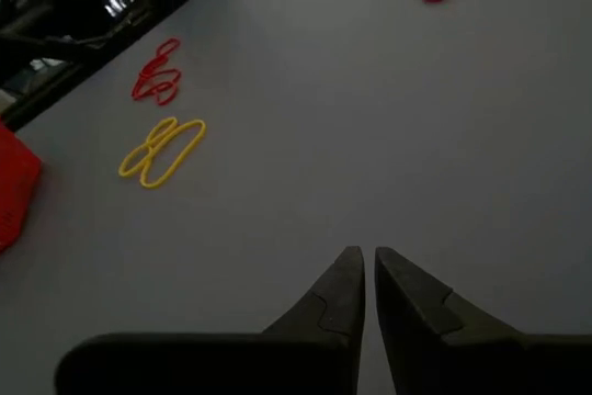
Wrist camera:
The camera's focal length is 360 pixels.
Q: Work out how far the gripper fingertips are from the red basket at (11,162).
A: 0.405 m
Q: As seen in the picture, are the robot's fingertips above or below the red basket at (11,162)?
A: below
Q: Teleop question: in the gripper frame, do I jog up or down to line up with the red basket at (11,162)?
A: down
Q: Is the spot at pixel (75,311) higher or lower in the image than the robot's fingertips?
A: lower
